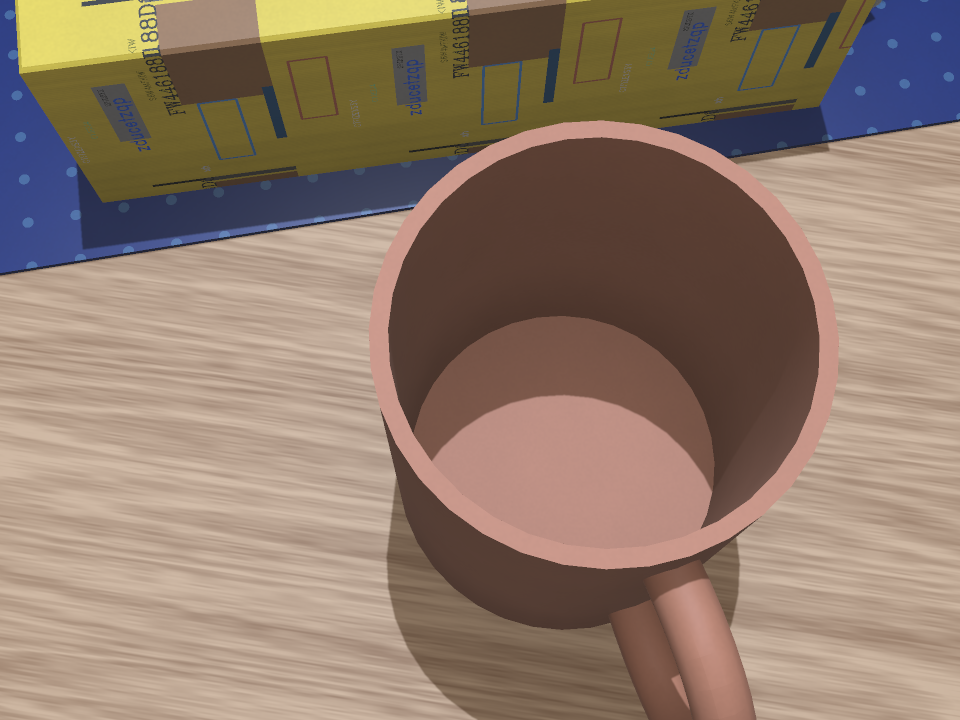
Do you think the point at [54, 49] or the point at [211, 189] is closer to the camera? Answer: point at [54, 49]
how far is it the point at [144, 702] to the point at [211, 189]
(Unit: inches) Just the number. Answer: 4.6
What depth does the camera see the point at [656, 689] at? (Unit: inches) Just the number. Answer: 10.0
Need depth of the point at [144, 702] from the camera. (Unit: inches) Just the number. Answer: 11.0
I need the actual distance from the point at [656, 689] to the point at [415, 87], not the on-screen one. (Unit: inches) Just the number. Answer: 5.2
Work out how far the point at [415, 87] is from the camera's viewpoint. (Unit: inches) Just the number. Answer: 11.0
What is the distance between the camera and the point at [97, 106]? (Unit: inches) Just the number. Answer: 10.5
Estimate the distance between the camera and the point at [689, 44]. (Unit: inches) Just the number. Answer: 11.1
